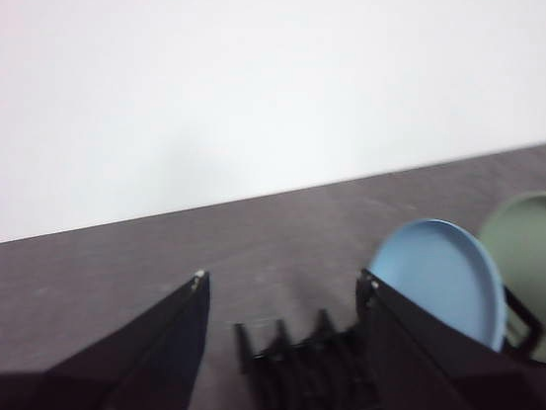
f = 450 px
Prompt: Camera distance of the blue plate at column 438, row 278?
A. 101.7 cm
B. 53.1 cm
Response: B.

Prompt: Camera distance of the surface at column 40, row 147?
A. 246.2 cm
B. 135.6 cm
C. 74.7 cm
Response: C.

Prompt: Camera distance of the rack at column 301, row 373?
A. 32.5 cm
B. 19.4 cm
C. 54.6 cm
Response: C.

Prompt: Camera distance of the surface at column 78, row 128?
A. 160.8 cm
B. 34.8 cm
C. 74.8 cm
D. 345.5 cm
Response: C.

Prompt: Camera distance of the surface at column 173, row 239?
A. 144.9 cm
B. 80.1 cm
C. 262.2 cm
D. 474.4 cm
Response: B.

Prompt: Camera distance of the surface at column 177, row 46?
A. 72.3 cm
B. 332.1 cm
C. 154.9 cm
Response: A.

